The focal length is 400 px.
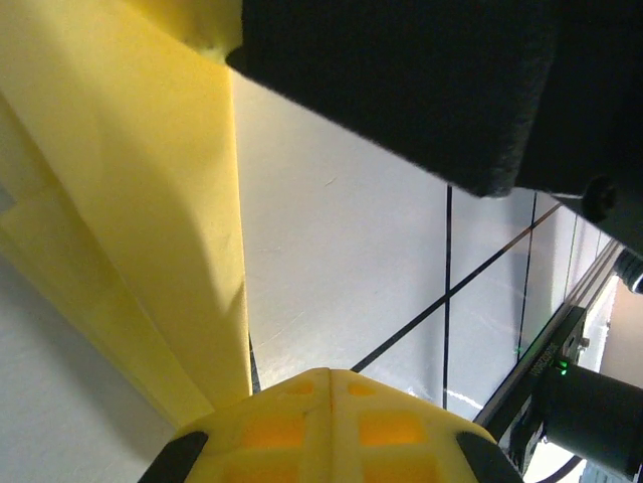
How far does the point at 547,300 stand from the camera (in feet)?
0.965

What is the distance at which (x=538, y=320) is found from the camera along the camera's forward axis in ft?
0.943

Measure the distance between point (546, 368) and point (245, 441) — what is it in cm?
30.2

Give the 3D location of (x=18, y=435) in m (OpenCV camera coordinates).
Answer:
(-0.052, 0.033, 0.067)

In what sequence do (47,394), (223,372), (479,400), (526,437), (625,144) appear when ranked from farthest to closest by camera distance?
(526,437) → (479,400) → (223,372) → (47,394) → (625,144)

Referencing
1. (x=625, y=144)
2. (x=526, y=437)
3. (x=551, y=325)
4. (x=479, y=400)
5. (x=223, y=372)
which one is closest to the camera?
(x=625, y=144)

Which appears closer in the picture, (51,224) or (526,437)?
(51,224)

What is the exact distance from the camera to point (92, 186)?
0.220 feet

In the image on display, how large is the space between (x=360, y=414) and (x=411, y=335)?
91mm

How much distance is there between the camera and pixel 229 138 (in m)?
0.083

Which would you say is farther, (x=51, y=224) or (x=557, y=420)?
(x=557, y=420)

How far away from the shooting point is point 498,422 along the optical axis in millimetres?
252

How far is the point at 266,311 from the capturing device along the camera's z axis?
0.101 metres

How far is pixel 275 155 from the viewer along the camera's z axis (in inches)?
3.69

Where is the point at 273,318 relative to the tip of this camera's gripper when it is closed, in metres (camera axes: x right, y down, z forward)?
(-0.013, -0.015, 0.010)

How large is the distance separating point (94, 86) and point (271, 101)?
0.037 m

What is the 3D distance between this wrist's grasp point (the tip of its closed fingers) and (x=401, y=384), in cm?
7.7

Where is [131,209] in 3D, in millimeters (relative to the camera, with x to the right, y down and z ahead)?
(-35, -6, 72)

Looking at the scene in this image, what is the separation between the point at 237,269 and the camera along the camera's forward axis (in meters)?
0.091

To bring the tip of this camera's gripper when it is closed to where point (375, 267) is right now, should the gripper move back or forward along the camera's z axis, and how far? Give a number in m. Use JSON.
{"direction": "forward", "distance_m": 0.037}

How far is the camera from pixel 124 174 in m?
0.070

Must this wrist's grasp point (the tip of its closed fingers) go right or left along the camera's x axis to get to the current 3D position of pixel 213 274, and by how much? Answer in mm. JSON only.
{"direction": "left", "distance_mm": 25}

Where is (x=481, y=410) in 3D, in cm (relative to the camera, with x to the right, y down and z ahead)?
(9.9, 10.1, 24.1)

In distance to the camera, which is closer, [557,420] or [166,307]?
[166,307]

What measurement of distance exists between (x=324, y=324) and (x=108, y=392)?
0.196 feet
